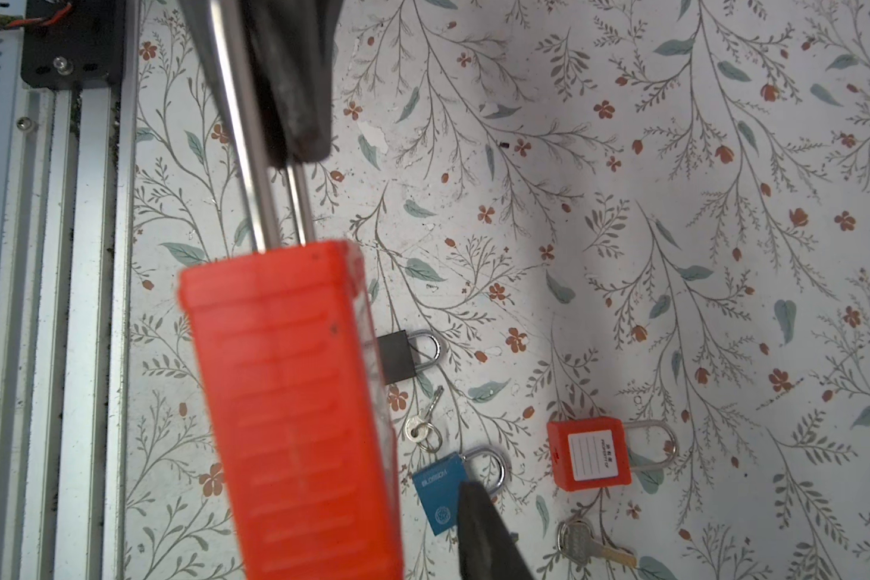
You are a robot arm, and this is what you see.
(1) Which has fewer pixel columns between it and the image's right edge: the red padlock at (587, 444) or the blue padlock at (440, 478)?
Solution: the red padlock
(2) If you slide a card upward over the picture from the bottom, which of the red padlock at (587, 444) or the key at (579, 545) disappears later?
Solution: the red padlock
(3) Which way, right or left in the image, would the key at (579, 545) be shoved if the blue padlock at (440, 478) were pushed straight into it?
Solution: right
